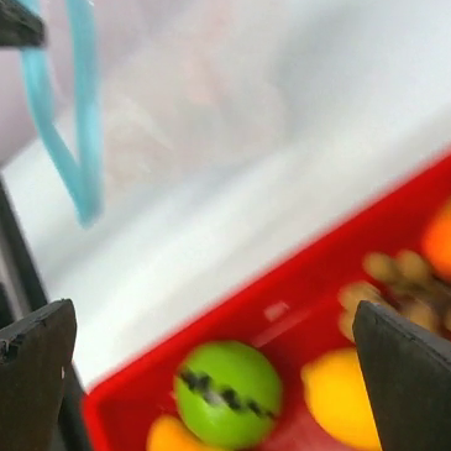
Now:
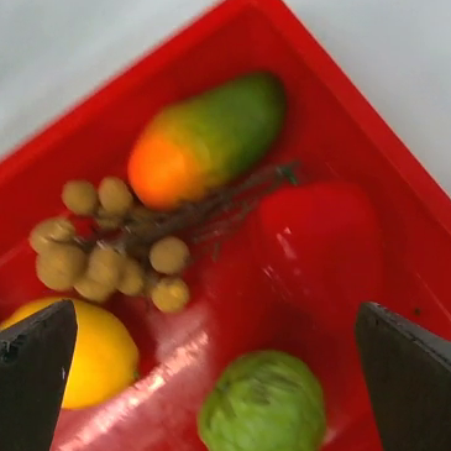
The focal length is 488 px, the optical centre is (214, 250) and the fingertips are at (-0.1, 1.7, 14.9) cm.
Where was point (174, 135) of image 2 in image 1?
out of view
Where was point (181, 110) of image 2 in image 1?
out of view
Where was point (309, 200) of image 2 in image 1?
out of view
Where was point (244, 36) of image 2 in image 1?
out of view
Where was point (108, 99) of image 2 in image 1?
[414, 186]
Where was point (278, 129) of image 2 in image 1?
out of view
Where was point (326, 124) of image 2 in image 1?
out of view
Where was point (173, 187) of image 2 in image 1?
out of view
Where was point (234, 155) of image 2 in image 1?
out of view
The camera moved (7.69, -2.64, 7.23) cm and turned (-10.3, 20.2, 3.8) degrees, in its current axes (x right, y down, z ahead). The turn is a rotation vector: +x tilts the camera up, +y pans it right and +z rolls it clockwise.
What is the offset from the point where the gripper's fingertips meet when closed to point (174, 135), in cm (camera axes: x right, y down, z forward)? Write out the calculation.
Same point in image 1: out of view, so can't triangulate
Estimated depth ≈ 30.3 cm
Right of the camera = (x - centre x) · depth / focal length = (174 - 214) · 30.3 / 488 = -2.5 cm
Down from the camera = (y - centre y) · depth / focal length = (135 - 250) · 30.3 / 488 = -7.1 cm
Offset = (right, down, depth) - fingertips = (-2.5, -7.1, 30.3) - (-0.1, 1.7, 14.9) = (-2.4, -8.8, 15.4) cm
If I closed now, would that point be between the fingertips? no
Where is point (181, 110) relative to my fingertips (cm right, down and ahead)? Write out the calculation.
Same point in image 1: out of view, so can't triangulate
Estimated depth ≈ 31.0 cm
Right of the camera = (x - centre x) · depth / focal length = (181 - 214) · 31.0 / 488 = -2.1 cm
Down from the camera = (y - centre y) · depth / focal length = (110 - 250) · 31.0 / 488 = -8.9 cm
Offset = (right, down, depth) - fingertips = (-2.1, -8.9, 31.0) - (-0.1, 1.7, 14.9) = (-2.0, -10.6, 16.1) cm
If I closed now, would that point be between the fingertips? no
